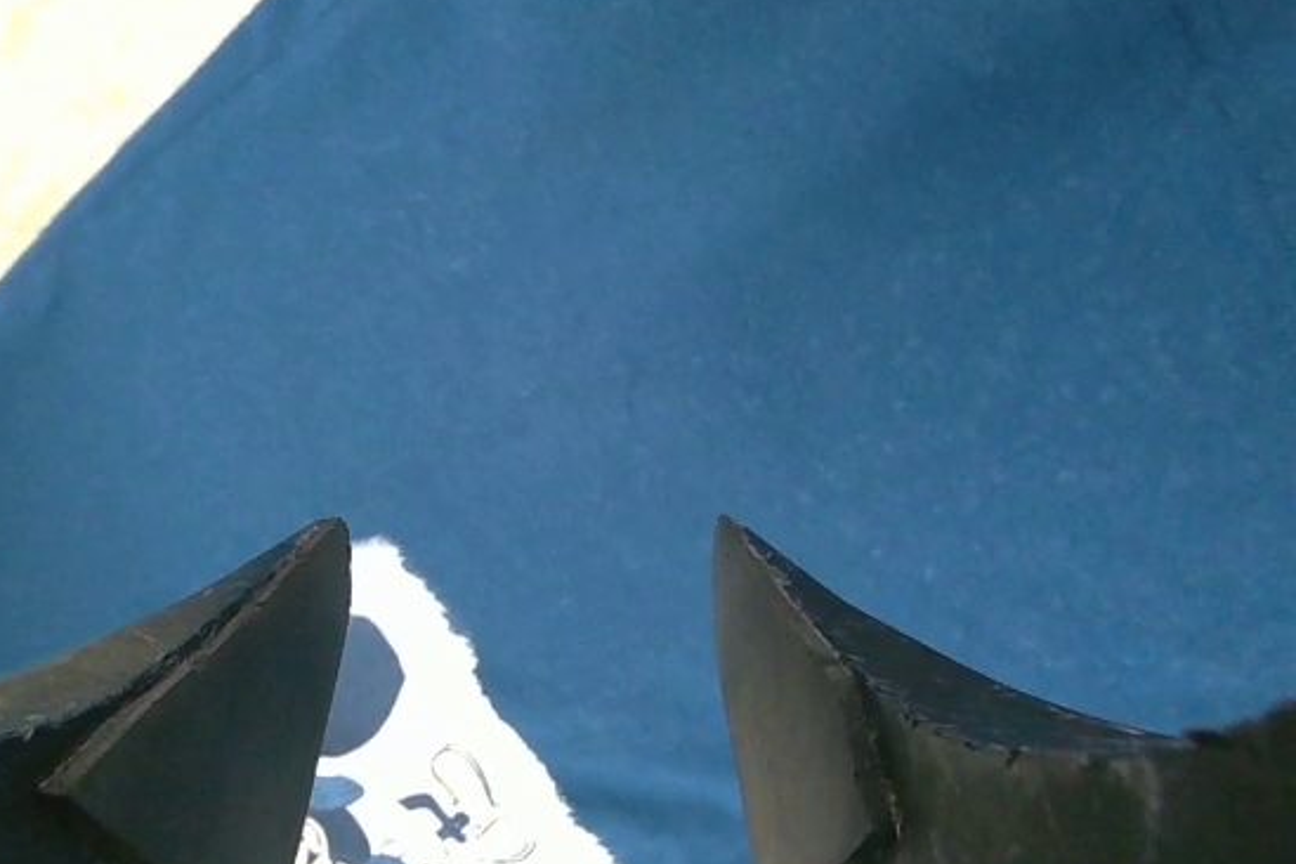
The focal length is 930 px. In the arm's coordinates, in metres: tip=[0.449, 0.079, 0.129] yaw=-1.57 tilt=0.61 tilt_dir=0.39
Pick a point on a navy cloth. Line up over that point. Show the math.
Navy cloth: pixel (605, 211)
Spot straight below the gripper: (652, 377)
Gap right in the picture ≈ -0.013 m
Gap up in the picture ≈ 0.044 m
Picture right, in the arm's axes = (cos(yaw), sin(yaw)) = (cos(-1.57), sin(-1.57)) = (0.001, -1.000)
Picture up, in the arm's axes = (-sin(yaw), cos(yaw)) = (1.000, 0.001)
Move = gap right × picture right + gap up × picture up = -0.013 × (0.001, -1.000) + 0.044 × (1.000, 0.001) = (0.044, 0.013) m
New position = tip + move = (0.449, 0.079) + (0.044, 0.013) = (0.493, 0.092) m
Distance to move = √(0.044² + 0.013²) = 0.046 m
Lined up to begin with (within 0.02 m)? 0.046 ≥ 0.02, so no
